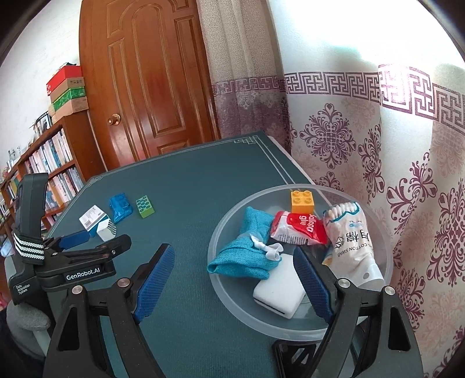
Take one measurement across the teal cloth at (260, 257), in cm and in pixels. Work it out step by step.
True span ≈ 4.9 cm
Endpoints: (234, 239), (275, 267)
Span in the image = √((275 − 234)² + (267 − 239)²) = 50 px
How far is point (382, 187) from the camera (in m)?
0.16
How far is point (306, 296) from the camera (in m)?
0.16
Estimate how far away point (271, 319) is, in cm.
14.7
